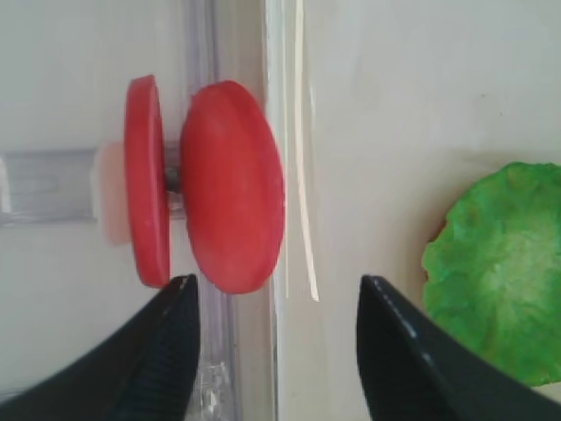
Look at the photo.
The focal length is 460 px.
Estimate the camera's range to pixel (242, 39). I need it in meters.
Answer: 0.217 meters
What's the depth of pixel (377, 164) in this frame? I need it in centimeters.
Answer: 24.2 centimeters
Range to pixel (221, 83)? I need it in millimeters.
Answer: 173 millimeters
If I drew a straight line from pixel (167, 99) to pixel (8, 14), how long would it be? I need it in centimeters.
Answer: 7.5 centimeters
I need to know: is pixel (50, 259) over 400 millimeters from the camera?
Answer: no
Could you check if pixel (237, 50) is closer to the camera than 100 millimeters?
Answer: no
